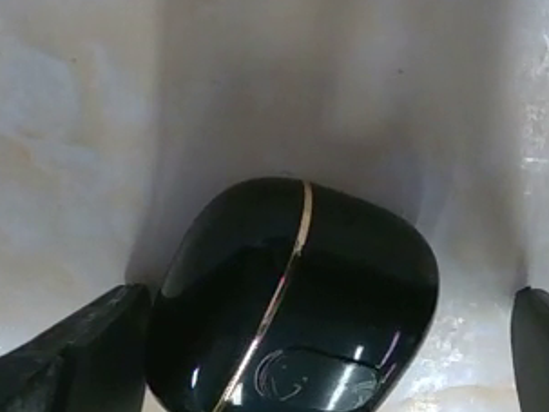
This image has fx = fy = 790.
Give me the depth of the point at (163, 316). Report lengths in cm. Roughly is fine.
Around 14 centimetres.

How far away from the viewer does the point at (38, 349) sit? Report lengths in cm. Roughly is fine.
Approximately 11 centimetres.

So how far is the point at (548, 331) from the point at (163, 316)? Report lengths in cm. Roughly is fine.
6 centimetres or so.

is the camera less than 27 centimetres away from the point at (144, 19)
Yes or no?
yes

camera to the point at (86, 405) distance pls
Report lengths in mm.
Roughly 111 millimetres from the viewpoint.

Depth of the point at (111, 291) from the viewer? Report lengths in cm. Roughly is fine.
About 14 centimetres.

